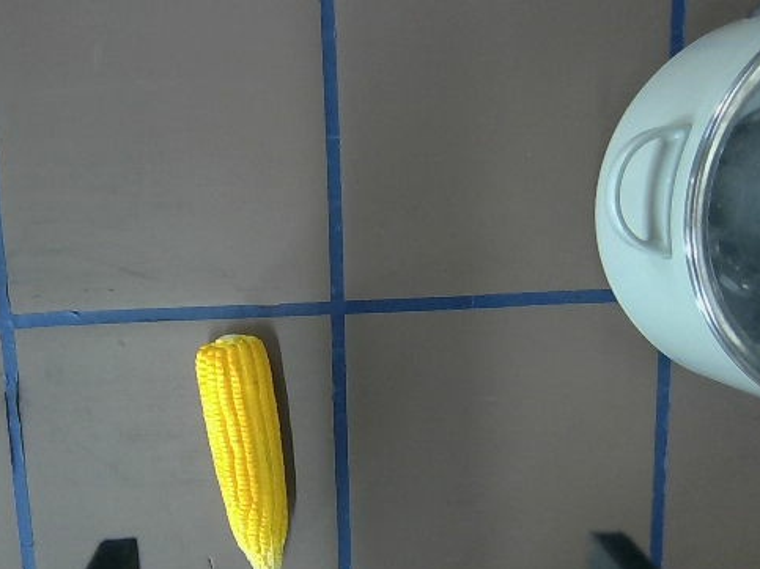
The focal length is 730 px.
A hand sweeping in sideways from the left side of the frame would come level with which one first, the lid or the corn? The corn
If you stood facing the lens, would the corn be on your right compared to the lid? Yes
A graduated filter darkens the photo progressively toward its top edge. Which of the corn or the lid gets darkened more? The lid
